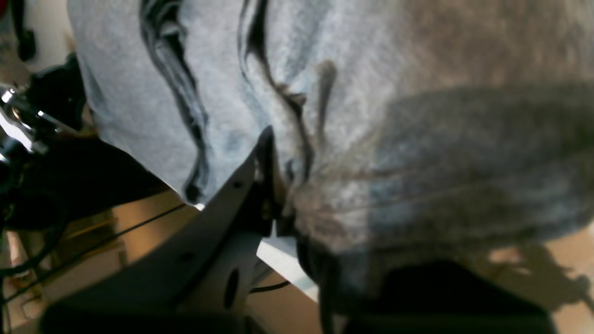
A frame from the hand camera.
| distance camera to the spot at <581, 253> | 3.5 inches |
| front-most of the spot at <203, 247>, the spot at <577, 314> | the spot at <203, 247> |
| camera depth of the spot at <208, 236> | 2.5 inches |
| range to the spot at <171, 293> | 1.9 inches |
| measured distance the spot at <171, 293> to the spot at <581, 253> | 5.2 inches |
